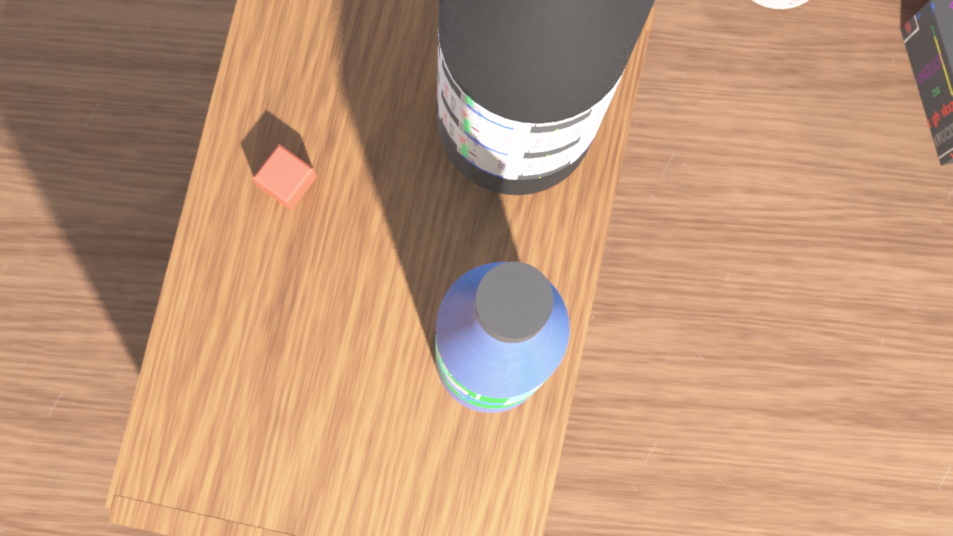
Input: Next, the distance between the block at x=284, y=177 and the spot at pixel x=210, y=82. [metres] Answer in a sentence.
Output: Measured point to point, the block at x=284, y=177 and the spot at pixel x=210, y=82 are 0.47 meters apart.
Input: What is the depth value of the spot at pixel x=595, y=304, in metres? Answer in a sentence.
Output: The depth of the spot at pixel x=595, y=304 is 1.19 meters.
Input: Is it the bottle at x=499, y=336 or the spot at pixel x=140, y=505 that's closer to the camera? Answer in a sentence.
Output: Looking at the bottle at x=499, y=336 and the spot at pixel x=140, y=505, what sits nearer the lens is the bottle at x=499, y=336.
